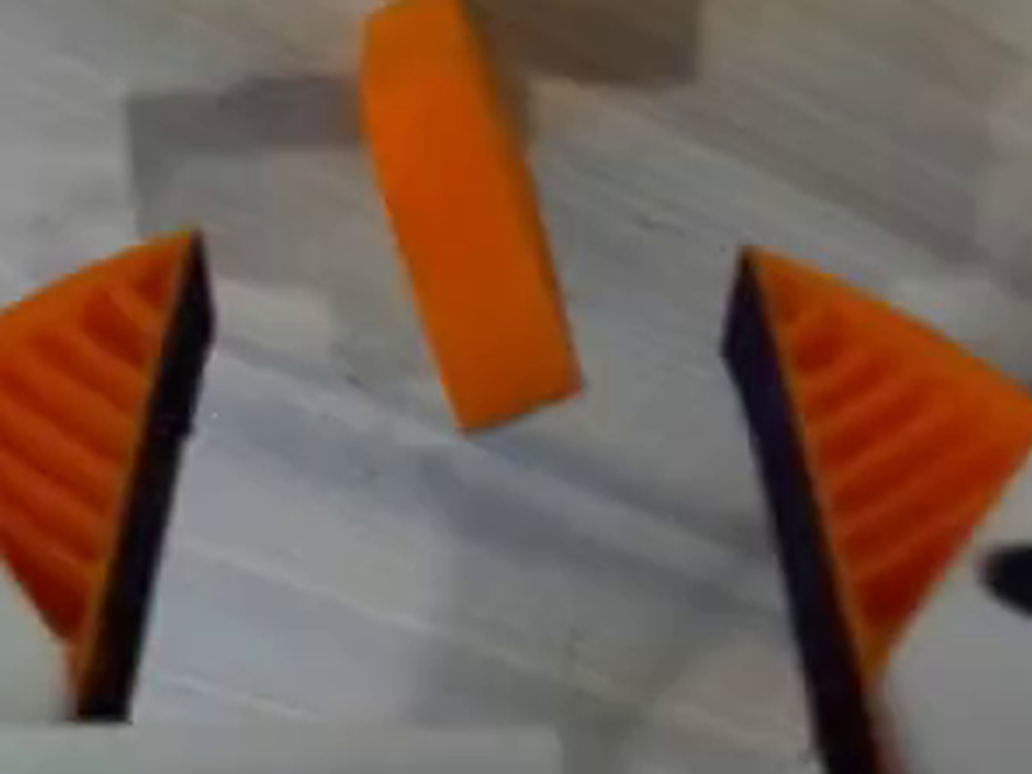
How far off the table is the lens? 245 millimetres
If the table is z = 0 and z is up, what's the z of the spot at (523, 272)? 78 millimetres
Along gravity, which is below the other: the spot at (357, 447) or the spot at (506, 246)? The spot at (357, 447)
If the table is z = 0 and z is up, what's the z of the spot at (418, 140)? 58 millimetres
